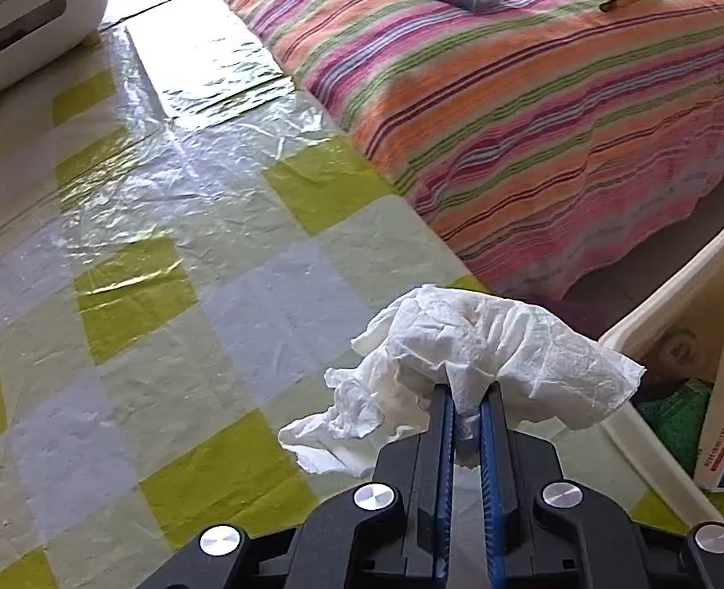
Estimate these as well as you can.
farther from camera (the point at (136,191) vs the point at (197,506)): point at (136,191)
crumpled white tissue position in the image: (499,367)
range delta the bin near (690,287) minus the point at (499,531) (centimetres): 11.0
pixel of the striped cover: (539,23)
